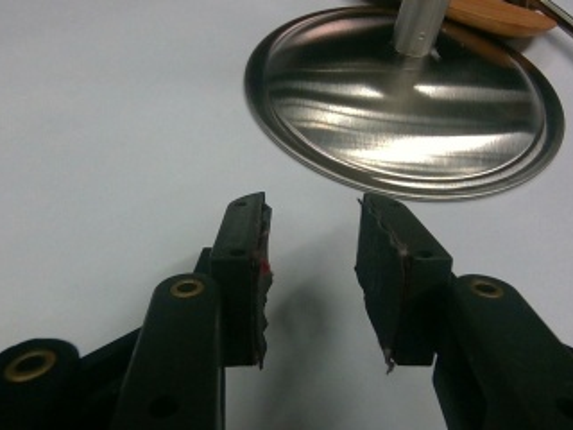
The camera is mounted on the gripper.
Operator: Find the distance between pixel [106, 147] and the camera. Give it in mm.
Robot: Pixel [106, 147] has a depth from the camera of 158 millimeters.
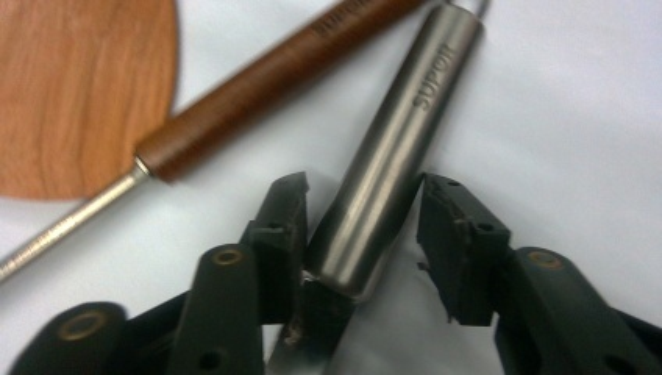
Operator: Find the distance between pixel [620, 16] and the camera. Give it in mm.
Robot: Pixel [620, 16] has a depth from the camera of 127 millimeters.
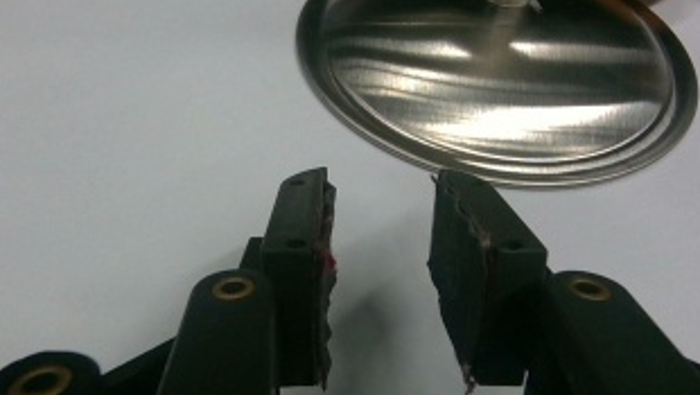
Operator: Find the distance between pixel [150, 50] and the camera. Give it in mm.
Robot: Pixel [150, 50] has a depth from the camera of 181 millimeters.
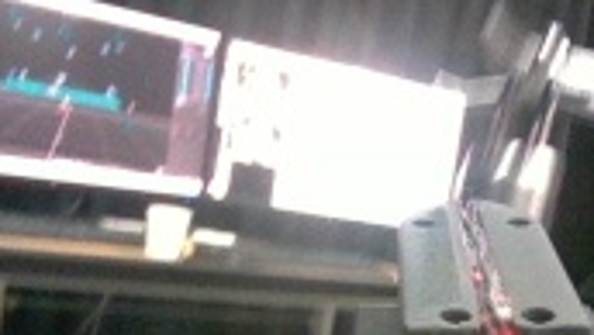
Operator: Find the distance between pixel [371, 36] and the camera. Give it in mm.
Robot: Pixel [371, 36] has a depth from the camera of 2239 millimeters.
